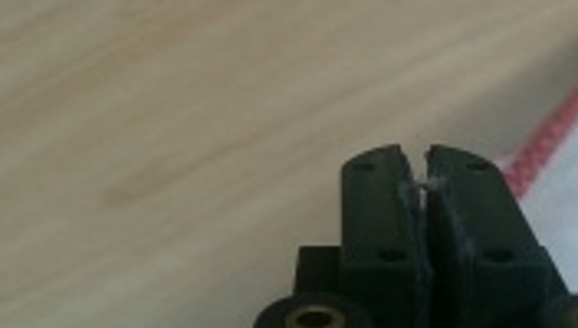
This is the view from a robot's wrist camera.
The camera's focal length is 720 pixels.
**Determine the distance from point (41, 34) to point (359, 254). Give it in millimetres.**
Somewhere around 164 mm.

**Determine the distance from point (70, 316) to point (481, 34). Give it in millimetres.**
Somewhere around 129 mm.

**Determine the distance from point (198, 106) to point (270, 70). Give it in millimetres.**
Somewhere around 22 mm.

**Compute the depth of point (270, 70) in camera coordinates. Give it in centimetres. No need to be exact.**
About 20 cm.

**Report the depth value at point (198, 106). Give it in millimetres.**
Point (198, 106) sits about 195 mm away.

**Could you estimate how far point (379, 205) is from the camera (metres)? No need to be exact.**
0.09 m, roughly.

